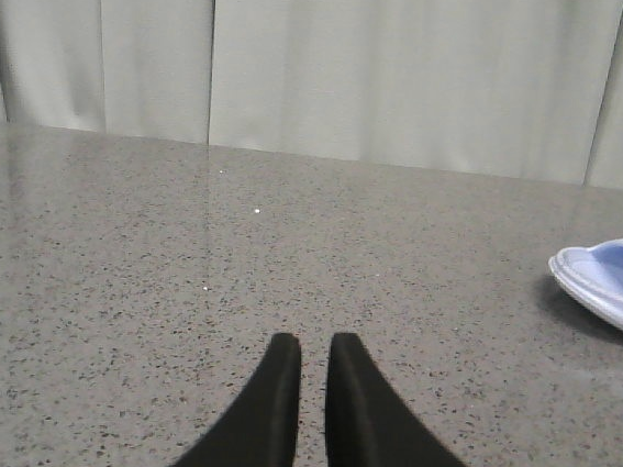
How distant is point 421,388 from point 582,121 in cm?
45.3

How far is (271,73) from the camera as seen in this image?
0.58m

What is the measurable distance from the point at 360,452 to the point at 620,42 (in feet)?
2.03

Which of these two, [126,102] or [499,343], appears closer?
[499,343]

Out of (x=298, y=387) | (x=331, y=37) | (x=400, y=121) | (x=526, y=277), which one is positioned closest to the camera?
(x=298, y=387)

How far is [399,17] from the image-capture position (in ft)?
1.84

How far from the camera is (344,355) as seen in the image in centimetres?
10.1

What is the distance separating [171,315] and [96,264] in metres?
0.08

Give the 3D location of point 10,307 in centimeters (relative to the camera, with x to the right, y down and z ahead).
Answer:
(-15.9, 3.9, 29.2)

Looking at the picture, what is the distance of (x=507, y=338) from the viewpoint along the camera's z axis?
310 millimetres

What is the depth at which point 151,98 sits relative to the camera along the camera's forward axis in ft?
1.96

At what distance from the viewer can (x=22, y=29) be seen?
576mm

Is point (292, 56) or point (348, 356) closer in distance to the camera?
point (348, 356)

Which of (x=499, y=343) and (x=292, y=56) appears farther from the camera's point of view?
(x=292, y=56)

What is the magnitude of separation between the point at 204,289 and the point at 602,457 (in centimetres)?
21.8

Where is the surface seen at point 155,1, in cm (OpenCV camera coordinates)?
(-16.0, -23.7, 55.4)

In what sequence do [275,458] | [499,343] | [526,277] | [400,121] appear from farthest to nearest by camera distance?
[400,121] > [526,277] > [499,343] > [275,458]

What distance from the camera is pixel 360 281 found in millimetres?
355

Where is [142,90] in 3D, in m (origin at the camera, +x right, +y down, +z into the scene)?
(-0.185, -0.157, 0.594)

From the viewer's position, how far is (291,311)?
1.029 ft

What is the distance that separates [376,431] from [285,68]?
543mm

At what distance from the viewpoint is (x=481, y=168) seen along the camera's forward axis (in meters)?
0.62

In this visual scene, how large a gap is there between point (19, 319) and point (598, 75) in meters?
0.58
